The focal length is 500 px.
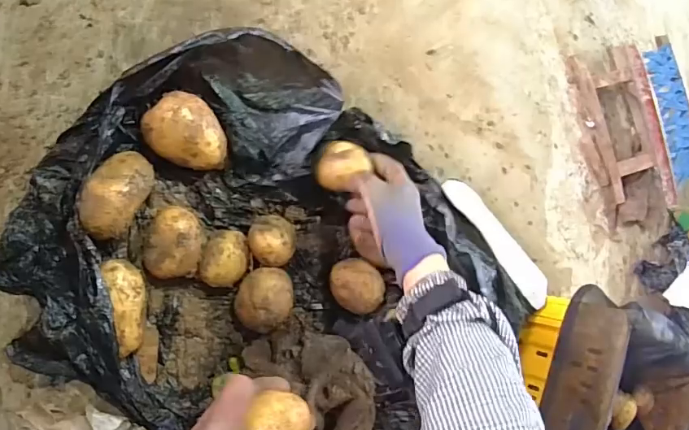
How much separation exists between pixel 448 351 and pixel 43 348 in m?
0.401

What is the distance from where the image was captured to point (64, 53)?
0.500 metres

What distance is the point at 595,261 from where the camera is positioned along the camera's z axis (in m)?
0.960

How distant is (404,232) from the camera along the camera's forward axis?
49.6cm

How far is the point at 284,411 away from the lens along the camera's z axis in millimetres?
309

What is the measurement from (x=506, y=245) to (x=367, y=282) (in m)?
0.233

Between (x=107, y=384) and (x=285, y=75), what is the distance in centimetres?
40.7

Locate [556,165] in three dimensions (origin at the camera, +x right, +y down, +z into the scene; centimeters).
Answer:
(39.9, -10.7, 88.4)

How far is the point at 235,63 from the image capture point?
22.31 inches

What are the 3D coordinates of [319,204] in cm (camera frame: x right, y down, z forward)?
(-3.1, -1.3, 62.7)

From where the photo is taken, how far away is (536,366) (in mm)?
709

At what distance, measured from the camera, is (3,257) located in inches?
17.17

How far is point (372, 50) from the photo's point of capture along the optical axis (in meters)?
0.696

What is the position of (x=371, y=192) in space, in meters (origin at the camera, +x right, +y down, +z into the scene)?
(0.028, -0.023, 0.516)

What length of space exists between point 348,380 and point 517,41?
670mm

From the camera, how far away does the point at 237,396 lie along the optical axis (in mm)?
298
